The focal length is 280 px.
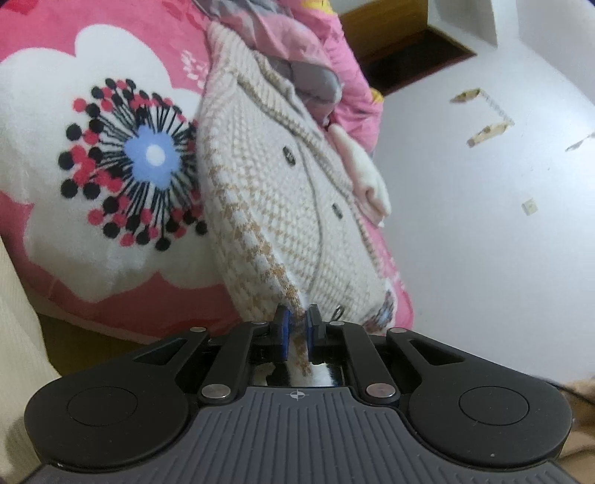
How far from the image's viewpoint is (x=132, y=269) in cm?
16.4

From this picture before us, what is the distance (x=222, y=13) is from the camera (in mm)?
423

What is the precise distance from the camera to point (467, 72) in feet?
5.676

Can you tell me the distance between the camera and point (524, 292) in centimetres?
116.8

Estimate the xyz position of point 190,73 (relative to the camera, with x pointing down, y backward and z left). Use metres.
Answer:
(-0.179, -0.236, 0.113)

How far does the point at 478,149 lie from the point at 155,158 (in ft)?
6.552

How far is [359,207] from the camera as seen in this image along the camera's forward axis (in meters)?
0.788

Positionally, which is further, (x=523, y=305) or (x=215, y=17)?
(x=523, y=305)

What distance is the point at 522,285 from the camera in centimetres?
118.5

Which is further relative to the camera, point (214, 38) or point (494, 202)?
point (494, 202)

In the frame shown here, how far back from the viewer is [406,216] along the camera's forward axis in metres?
1.682

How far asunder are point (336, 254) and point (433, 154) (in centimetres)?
174.9

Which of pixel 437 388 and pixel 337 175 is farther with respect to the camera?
pixel 337 175

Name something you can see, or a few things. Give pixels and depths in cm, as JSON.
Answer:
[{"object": "flowered pink blanket", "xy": [112, 156], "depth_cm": 12.9}, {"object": "knitted cardigan", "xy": [283, 194], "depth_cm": 27.8}]

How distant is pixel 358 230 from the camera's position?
0.562 metres

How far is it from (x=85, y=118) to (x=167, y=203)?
8.0 cm

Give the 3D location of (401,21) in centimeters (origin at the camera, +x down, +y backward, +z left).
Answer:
(-219.8, -195.1, -100.9)

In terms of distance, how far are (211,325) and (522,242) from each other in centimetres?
171.2
